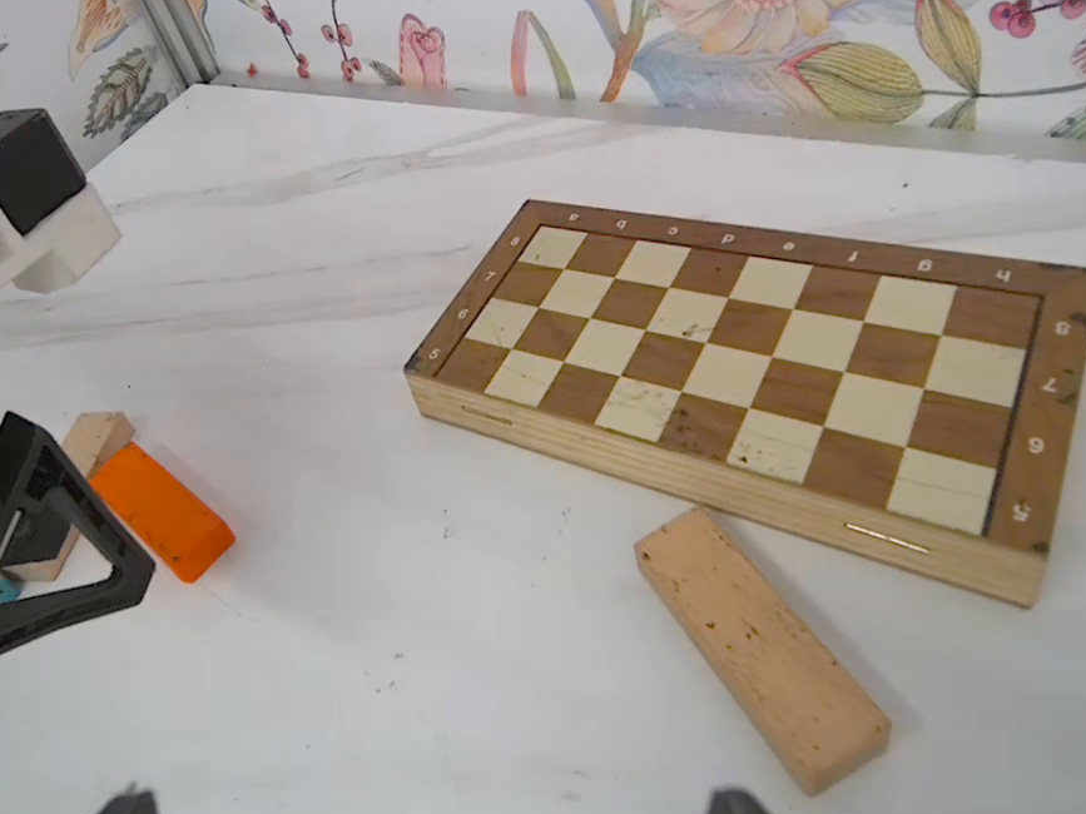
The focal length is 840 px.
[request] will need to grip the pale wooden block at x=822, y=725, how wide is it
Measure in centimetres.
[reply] 3.1 centimetres.
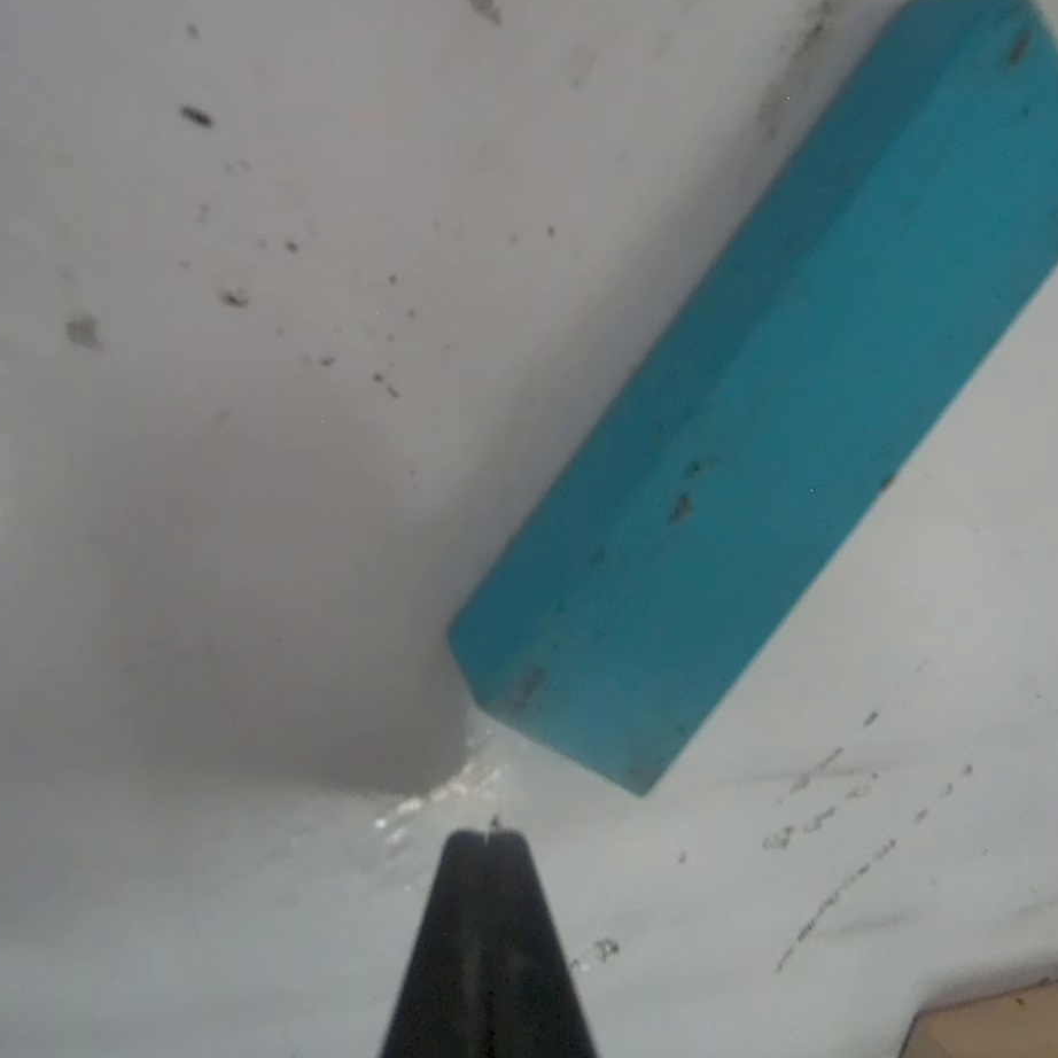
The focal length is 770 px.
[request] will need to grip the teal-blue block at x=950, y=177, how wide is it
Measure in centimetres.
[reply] 3.1 centimetres.
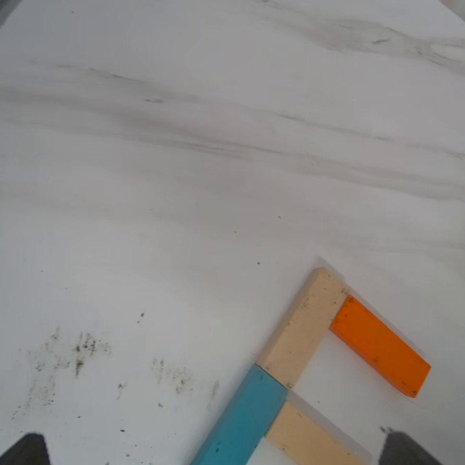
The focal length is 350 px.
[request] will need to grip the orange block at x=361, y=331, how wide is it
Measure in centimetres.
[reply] 3.1 centimetres.
